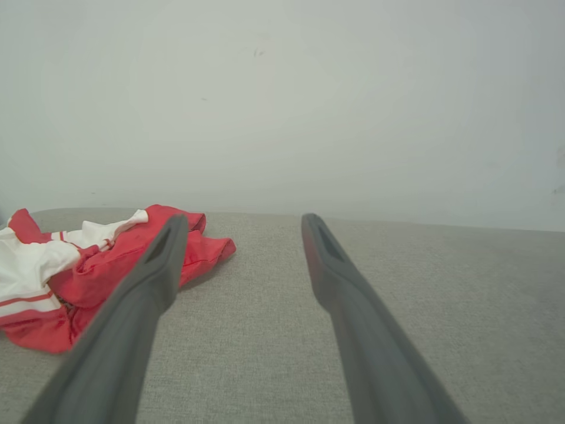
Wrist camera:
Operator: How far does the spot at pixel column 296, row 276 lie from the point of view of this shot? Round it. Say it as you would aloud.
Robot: Thirty-three centimetres.
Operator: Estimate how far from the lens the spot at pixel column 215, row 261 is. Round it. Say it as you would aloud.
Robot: Thirty-one centimetres.
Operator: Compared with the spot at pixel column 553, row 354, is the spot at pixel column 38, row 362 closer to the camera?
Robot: Yes.
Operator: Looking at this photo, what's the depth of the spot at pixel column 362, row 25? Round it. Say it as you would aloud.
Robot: Fifty-three centimetres.
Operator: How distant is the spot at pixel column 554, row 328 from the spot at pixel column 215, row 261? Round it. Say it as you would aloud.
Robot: Thirty-five centimetres.
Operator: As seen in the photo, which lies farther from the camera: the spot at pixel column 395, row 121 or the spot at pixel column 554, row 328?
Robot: The spot at pixel column 395, row 121.
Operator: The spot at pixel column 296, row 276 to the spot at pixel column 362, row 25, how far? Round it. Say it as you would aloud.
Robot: Forty-eight centimetres.
